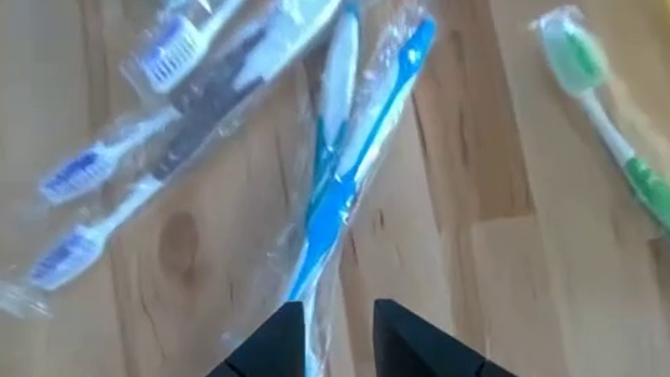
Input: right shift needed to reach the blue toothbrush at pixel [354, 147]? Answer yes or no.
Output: yes
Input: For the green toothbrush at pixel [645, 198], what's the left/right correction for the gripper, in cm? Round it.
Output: I'd say 13 cm to the right.
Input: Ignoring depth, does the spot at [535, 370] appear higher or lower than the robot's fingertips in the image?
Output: The spot at [535, 370] is lower in the image.
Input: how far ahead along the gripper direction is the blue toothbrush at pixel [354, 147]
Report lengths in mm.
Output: 99 mm ahead.
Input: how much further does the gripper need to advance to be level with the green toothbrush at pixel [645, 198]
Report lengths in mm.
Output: That'd be 93 mm.
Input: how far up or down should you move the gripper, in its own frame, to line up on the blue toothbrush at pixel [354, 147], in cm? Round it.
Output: Go 2 cm up.
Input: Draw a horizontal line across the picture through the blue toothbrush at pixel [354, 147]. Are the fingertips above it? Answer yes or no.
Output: No.
